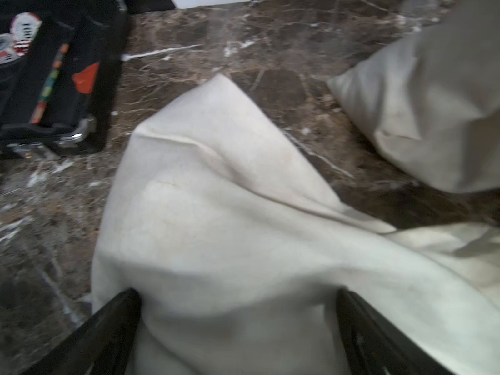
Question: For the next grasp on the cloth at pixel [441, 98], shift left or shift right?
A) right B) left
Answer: A

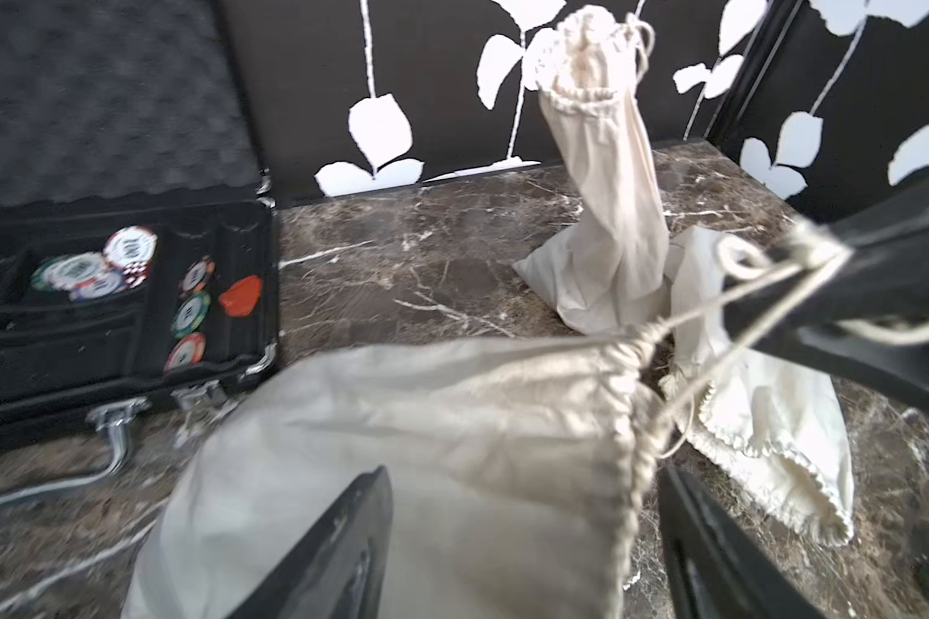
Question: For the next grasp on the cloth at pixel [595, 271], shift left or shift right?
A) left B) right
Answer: B

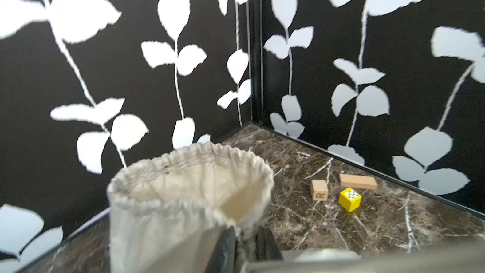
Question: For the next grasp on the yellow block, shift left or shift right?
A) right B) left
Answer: A

